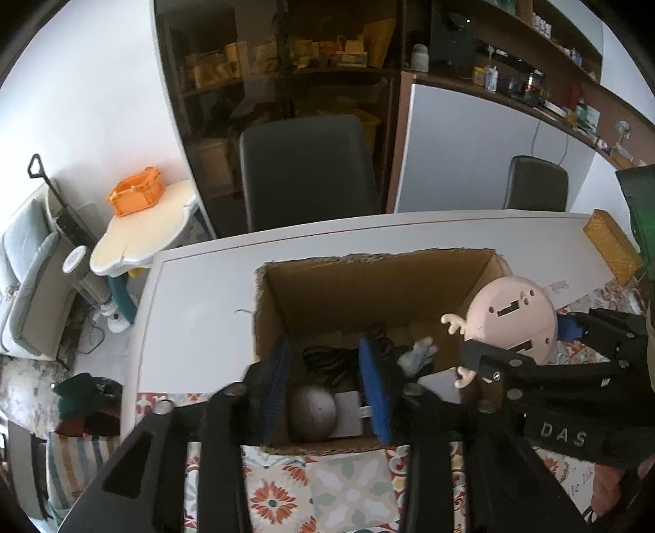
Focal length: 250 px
- Please give distance of the white card at pixel (347, 414) from point (488, 363). (Unit: centimetres) Leave out the unit.
= 16.8
- please estimate depth for point (498, 394)
(Unit: centimetres) Leave out the unit.
= 20.2
- What is the depth value of the white card at pixel (347, 414) in centimetres? Leave out the unit.
= 22.9
- Checking: how far is the grey ball at pixel (314, 411) from my camera right now in centimetres? Leave out the unit.
= 21.7
- How far does the camera sit from point (201, 252) in centimetres? Leave out the unit.
= 44.1
- Which sits further from the lens, point (493, 231) or point (208, 220)?
= point (208, 220)
- Does point (433, 108) sit beyond the 38 centimetres mark from the camera? Write 1 for yes and 0 for no.
= 1
- does point (419, 99) sit closer to the lens than point (488, 363) does
Write 1 for yes and 0 for no.
= 0
